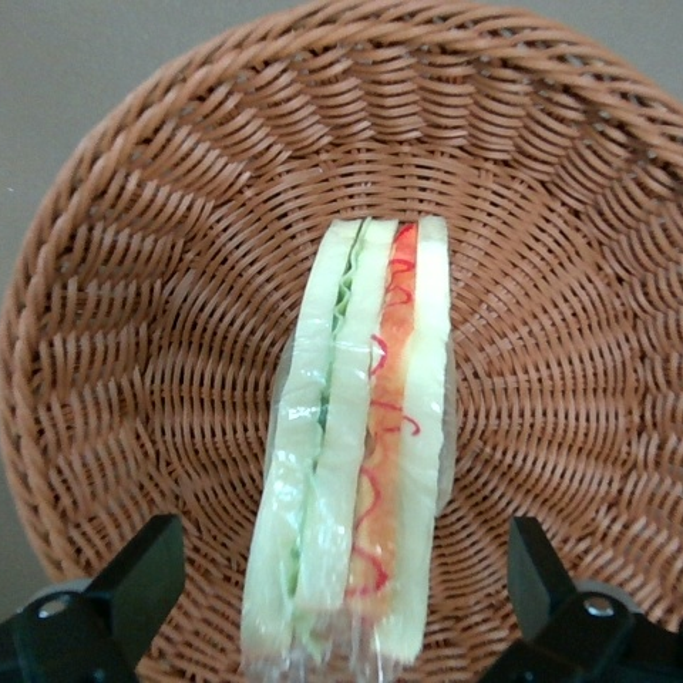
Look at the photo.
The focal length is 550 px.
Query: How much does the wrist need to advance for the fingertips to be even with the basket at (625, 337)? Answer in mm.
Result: Close to 85 millimetres.
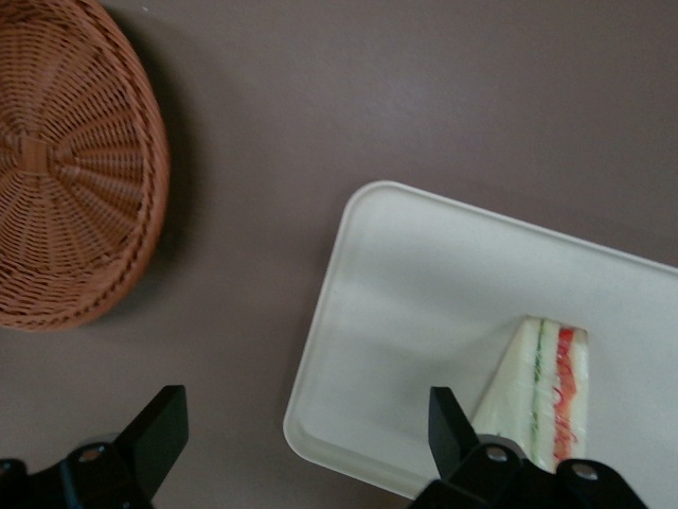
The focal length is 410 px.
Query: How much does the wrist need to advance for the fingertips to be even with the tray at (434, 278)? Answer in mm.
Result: Close to 177 millimetres.
